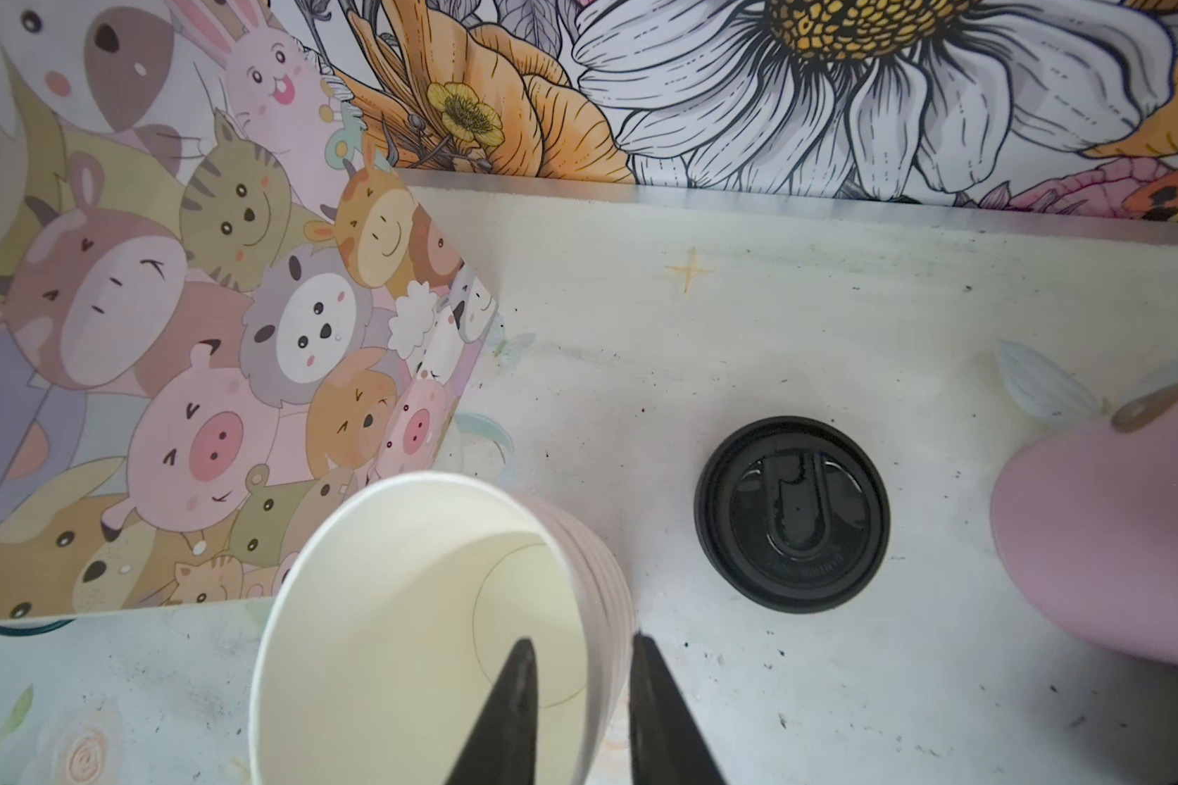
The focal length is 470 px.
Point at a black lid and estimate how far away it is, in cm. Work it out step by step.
Location: (790, 498)
Endpoints: (728, 580), (859, 449)
Span in the image = √((859 − 728)² + (580 − 449)²) = 185 px
True span ≈ 9.0 cm
Depth = focal length × true span / span in the image = 470 × 9.0 / 185 = 22.9 cm
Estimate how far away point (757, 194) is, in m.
0.360
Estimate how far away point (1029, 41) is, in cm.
23.9
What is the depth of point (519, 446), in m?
0.336
